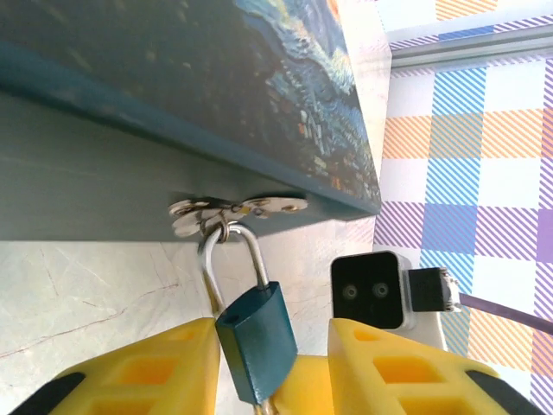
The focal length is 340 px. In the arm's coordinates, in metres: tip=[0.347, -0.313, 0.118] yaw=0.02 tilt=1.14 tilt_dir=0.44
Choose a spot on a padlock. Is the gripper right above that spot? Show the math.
Padlock: pixel (254, 328)
Going straight down, the gripper lands at: (260, 334)
Error right in the image: about -0.002 m
Error up in the image: about 0.002 m
Image right, in the arm's axes = (cos(yaw), sin(yaw)) = (cos(0.02), sin(0.02)) = (1.000, 0.020)
Image up, in the arm's axes = (-sin(yaw), cos(yaw)) = (-0.020, 1.000)
Move = error right * image right + error up * image up = -0.002 * (1.000, 0.020) + 0.002 * (-0.020, 1.000) = (-0.002, 0.002) m
Target = tip + move = (0.347, -0.313) + (-0.002, 0.002) = (0.345, -0.311) m
Distance to move = sqrt((-0.002)^2 + 0.002^2) = 0.003 m
Lined up (within 0.02 m)? 0.003 < 0.02, so yes
